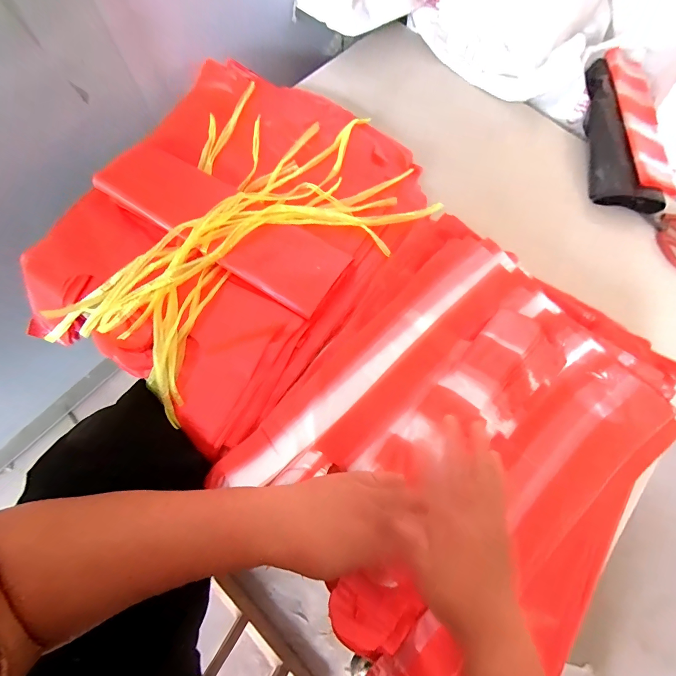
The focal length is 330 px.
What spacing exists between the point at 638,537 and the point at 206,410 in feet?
3.877

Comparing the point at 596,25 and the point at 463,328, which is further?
the point at 596,25

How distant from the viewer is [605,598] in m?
0.866

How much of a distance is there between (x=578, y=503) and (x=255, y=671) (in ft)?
2.436

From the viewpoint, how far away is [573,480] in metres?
0.380

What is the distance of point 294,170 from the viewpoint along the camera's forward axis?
1.628 feet

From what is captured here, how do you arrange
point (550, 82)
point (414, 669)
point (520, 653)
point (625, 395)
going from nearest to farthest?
point (520, 653), point (414, 669), point (625, 395), point (550, 82)

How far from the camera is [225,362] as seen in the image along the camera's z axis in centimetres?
40.1

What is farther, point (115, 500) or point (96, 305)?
point (96, 305)

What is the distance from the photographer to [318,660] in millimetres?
686

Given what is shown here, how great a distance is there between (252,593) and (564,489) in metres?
0.650

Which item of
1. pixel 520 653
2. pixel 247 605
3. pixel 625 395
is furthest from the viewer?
pixel 247 605

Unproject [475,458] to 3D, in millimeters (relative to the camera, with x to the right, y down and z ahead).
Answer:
(126, 111, 302)

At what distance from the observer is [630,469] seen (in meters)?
0.383

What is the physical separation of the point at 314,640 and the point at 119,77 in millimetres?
1056

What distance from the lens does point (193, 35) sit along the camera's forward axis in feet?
1.658

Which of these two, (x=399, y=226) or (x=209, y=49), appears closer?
(x=399, y=226)

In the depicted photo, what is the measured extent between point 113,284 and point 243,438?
0.258 metres

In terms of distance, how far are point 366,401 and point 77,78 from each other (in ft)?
1.790

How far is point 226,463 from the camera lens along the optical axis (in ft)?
1.214

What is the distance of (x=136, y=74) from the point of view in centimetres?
46.1

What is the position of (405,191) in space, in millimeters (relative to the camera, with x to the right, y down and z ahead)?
(104, -225, 504)

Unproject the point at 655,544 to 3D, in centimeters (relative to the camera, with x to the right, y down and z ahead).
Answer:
(84.3, 54.7, 88.1)
